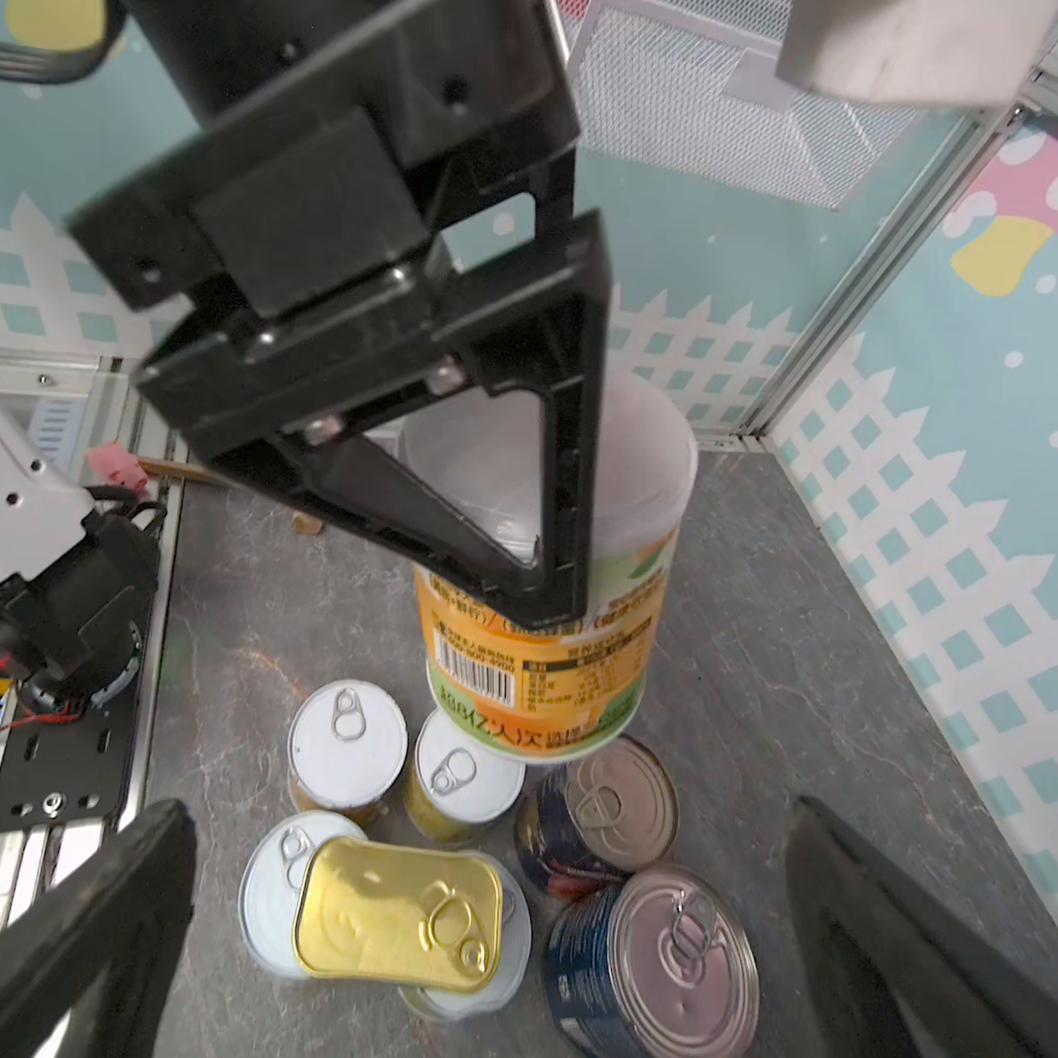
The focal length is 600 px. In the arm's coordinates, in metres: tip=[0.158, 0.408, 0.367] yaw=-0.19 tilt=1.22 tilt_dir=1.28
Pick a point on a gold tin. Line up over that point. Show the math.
Gold tin: at (395, 913)
Going straight down, the gripper lands at: (314, 1020)
Error right in the picture: about 0.025 m
Error up in the picture: about 0.032 m
Picture right, in the arm's axes = (cos(yaw), sin(yaw)) = (cos(-0.19), sin(-0.19)) = (0.982, -0.189)
Picture up, in the arm's axes = (-sin(yaw), cos(yaw)) = (0.189, 0.982)
Move = error right * picture right + error up * picture up = 0.025 * (0.982, -0.189) + 0.032 * (0.189, 0.982) = (0.031, 0.027) m
Goal = tip + move = (0.158, 0.408) + (0.031, 0.027) = (0.189, 0.435) m
Length of the move = sqrt(0.031^2 + 0.027^2) = 0.041 m
Lined up to begin with (within 0.02 m)? 0.041 >= 0.02, so no
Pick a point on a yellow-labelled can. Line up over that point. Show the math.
Yellow-labelled can: at (533, 655)
Going straight down, the gripper lands at: (314, 1020)
Error right in the picture: about 0.021 m
Error up in the picture: about 0.048 m
Picture right, in the arm's axes = (cos(yaw), sin(yaw)) = (cos(-0.19), sin(-0.19)) = (0.982, -0.189)
Picture up, in the arm's axes = (-sin(yaw), cos(yaw)) = (0.189, 0.982)
Move = error right * picture right + error up * picture up = 0.021 * (0.982, -0.189) + 0.048 * (0.189, 0.982) = (0.030, 0.043) m
Goal = tip + move = (0.158, 0.408) + (0.030, 0.043) = (0.188, 0.451) m
Length of the move = sqrt(0.030^2 + 0.043^2) = 0.052 m
Lined up to begin with (within 0.02 m)? 0.052 >= 0.02, so no
